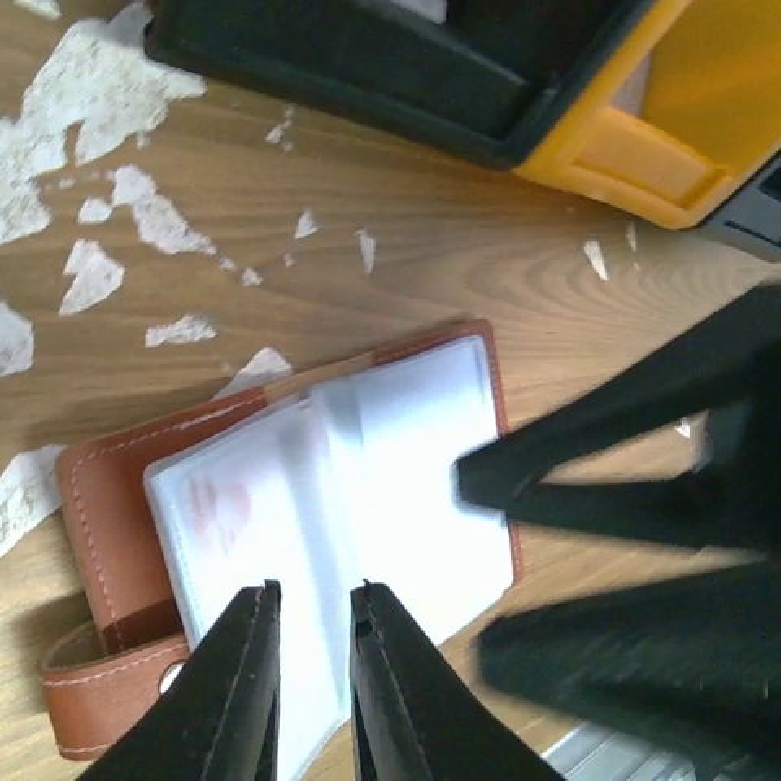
Input: For the hand to aim right at the card holder at 104,674, up or down according to its camera?
Output: Down
Input: Say the depth of the card holder at 104,674.
Output: 136 mm
Input: Which way is the card holder at 104,674, left or right of the gripper jaws?
Output: Left
